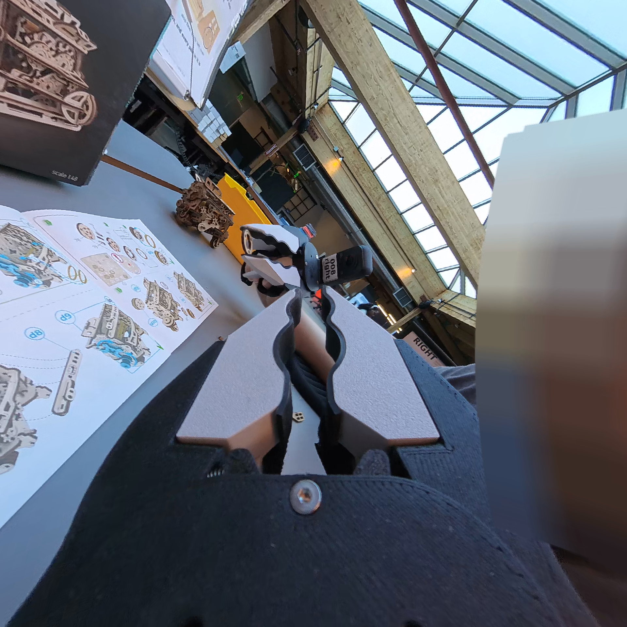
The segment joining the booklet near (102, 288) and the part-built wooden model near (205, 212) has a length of 28 centimetres.
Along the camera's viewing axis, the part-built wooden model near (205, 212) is 44 centimetres out.
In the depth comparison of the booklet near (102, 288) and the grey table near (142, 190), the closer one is the booklet.
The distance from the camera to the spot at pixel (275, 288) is 36 centimetres.
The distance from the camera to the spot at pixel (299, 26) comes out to 436 centimetres.
